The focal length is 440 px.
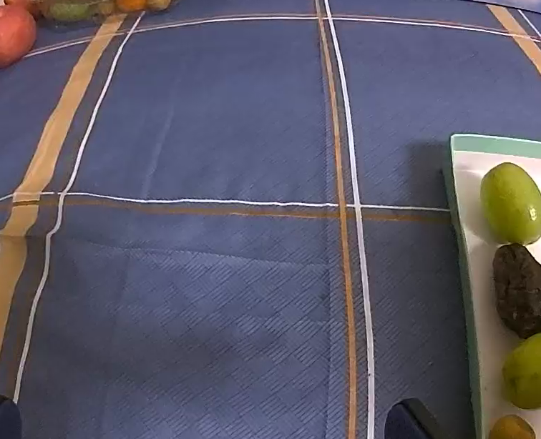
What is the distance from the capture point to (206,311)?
234 millimetres

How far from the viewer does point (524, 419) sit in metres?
0.19

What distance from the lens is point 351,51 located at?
35.8cm

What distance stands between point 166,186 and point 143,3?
270mm

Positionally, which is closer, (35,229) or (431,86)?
(35,229)

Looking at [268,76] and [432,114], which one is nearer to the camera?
[432,114]

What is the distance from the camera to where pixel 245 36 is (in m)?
0.38

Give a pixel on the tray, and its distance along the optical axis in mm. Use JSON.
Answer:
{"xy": [461, 224], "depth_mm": 223}

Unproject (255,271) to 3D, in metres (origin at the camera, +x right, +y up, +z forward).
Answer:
(-0.008, -0.029, 0.247)

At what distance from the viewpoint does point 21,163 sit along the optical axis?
313 millimetres

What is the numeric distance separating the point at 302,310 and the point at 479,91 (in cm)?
23.9

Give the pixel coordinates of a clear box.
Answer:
(96, 3)

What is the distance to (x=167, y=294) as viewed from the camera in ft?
0.79

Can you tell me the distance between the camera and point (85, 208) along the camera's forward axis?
28.0 centimetres

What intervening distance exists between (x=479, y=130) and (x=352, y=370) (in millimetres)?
205

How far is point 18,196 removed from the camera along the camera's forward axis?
29.2cm

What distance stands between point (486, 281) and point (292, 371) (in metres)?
0.12

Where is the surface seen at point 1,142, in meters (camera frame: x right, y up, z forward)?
(-0.234, 0.075, 0.333)

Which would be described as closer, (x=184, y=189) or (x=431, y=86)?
(x=184, y=189)
